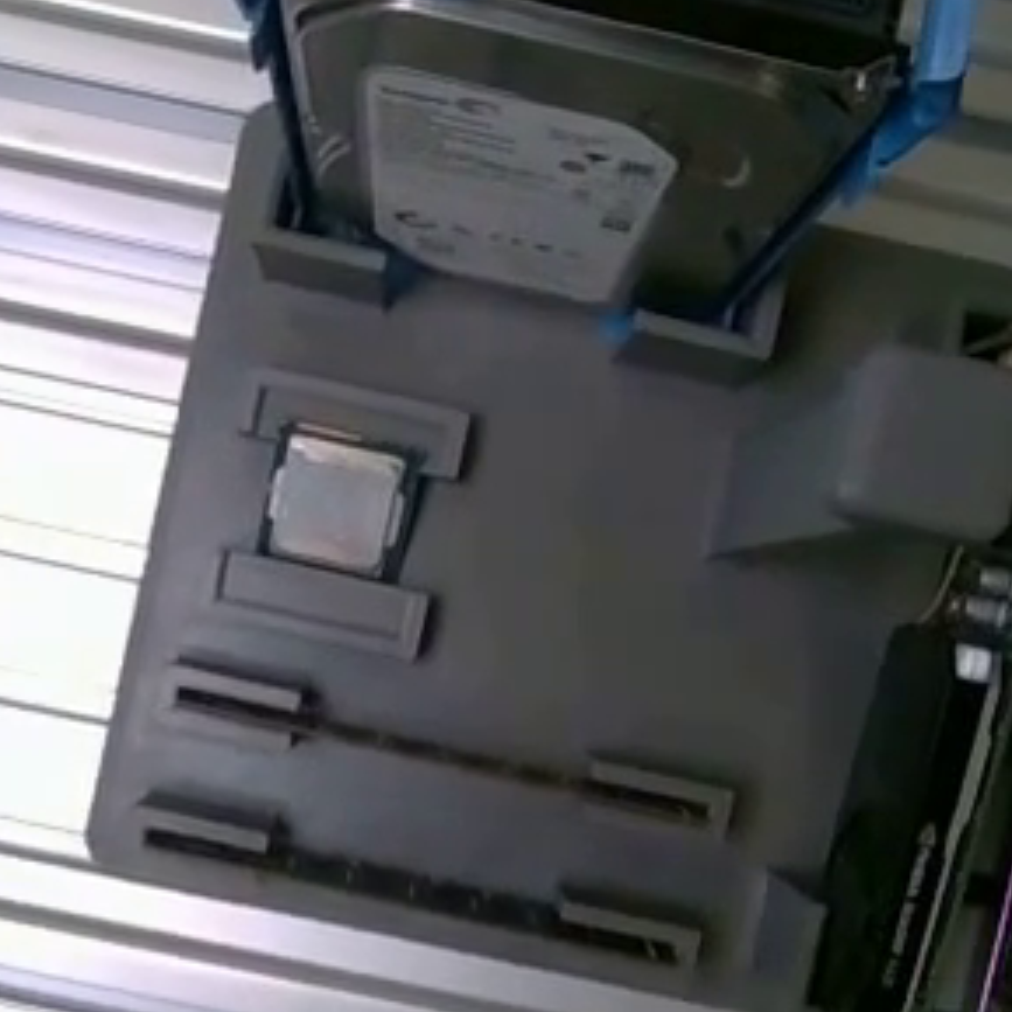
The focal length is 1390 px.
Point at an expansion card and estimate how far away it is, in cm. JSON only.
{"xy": [922, 835], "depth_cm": 29.1}
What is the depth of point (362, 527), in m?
0.354
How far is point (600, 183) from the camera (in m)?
0.268
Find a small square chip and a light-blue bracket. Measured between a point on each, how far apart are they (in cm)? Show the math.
Small square chip: at (334, 498), depth ≈ 35.3 cm
Light-blue bracket: at (894, 117), depth ≈ 22.0 cm
Gap across the image ≈ 10.7 cm
Depth gap = 35.3 - 22.0 = 13.3 cm
Straight-line distance = √(gap across the image² + depth gap²) = √(10.7² + 13.3²) = 17.1 cm
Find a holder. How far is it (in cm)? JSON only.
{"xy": [439, 761], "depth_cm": 36.1}
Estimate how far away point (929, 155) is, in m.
0.366
